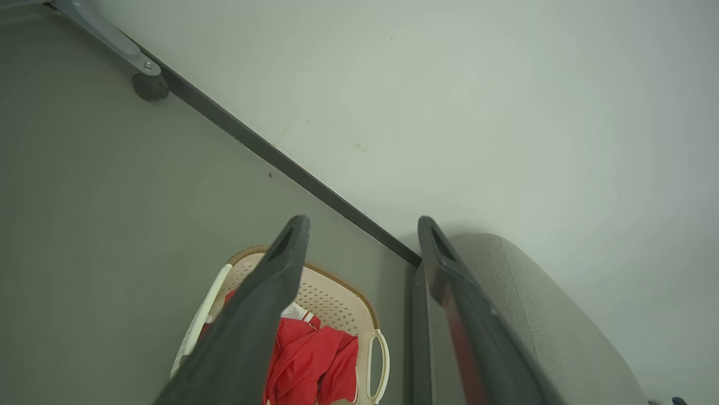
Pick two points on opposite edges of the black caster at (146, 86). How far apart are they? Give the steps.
True size ≈ 6.5 cm
Endpoints: (134, 89), (167, 83)
Size in the image = √((167 - 134)² + (89 - 83)²) = 34 px
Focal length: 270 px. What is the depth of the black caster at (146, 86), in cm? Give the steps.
Distance from the camera = focal length × true size / size in the image = 270 × 6.5 / 34 = 51.6 cm
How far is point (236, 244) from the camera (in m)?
0.537
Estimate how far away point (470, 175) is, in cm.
66.4
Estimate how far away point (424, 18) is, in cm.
46.3
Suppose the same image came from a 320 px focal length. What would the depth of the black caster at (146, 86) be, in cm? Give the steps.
Distance from the camera = focal length × true size / size in the image = 320 × 6.5 / 34 = 61.2 cm
